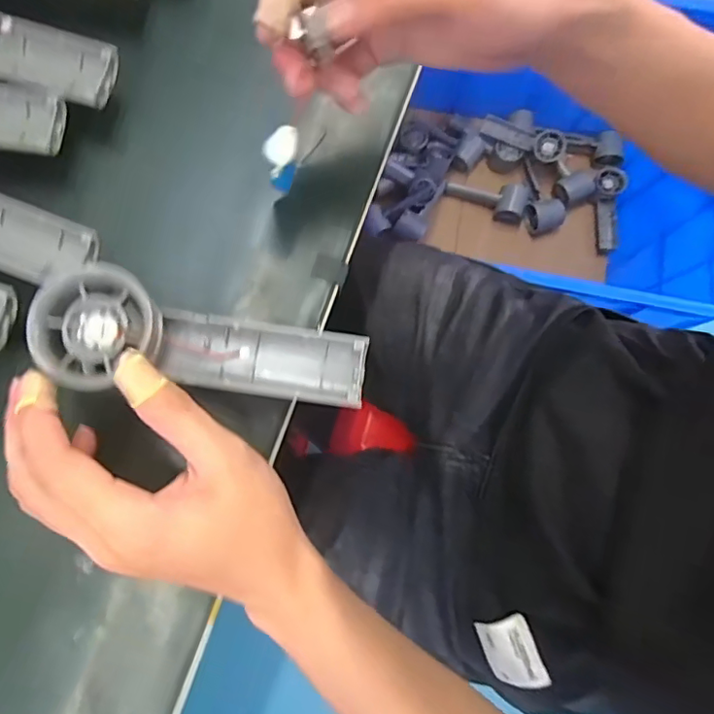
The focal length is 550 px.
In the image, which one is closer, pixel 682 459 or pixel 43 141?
pixel 43 141

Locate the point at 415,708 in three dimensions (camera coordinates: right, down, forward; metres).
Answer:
(0.027, 0.171, 0.277)

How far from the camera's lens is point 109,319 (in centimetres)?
25.4

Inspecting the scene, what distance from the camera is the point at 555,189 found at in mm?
1107

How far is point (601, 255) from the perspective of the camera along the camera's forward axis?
1.095 metres

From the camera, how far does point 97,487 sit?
0.204 m

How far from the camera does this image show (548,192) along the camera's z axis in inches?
43.62

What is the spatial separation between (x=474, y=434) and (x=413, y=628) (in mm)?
170

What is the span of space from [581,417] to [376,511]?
177mm

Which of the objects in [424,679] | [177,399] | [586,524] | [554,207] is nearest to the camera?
[177,399]

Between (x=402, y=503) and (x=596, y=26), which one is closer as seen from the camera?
(x=596, y=26)

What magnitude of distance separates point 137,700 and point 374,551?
232mm

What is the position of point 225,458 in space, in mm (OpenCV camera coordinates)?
(-56, 43, 229)

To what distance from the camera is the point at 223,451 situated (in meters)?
0.229

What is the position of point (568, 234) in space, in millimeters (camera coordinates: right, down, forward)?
(401, -237, 1120)

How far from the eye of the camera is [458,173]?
3.630ft

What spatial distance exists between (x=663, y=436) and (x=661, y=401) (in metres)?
0.024

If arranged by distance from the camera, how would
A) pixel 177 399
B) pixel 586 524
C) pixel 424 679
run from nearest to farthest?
1. pixel 177 399
2. pixel 424 679
3. pixel 586 524

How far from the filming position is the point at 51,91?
0.283m

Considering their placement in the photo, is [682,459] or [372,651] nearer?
[372,651]

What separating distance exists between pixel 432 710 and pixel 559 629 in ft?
0.497

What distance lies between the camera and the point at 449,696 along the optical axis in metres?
0.301

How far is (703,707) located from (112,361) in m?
0.315
